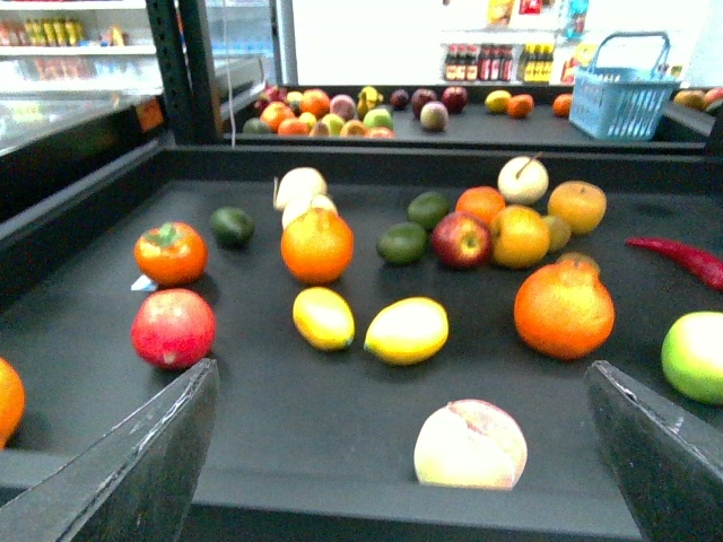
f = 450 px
The point at [319, 245] is how far from the camera? [m] Format: JSON
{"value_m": 0.589}
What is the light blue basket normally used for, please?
Carrying shopping items
Now determine: the point at [20, 500] or the point at [24, 313], which is farther from the camera? Format: JSON
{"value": "point at [24, 313]"}
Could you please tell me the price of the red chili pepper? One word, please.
Unknown
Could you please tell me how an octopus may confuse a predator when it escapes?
By squirting ink
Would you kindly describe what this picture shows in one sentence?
It shows a dark display surface scattered with colorful fruits and vegetables, with more produce, a light blue basket and shelves of bottles in the background.
Is the camera more than 0.24 m away from the shelf located at [282, 440]? Format: JSON
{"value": true}
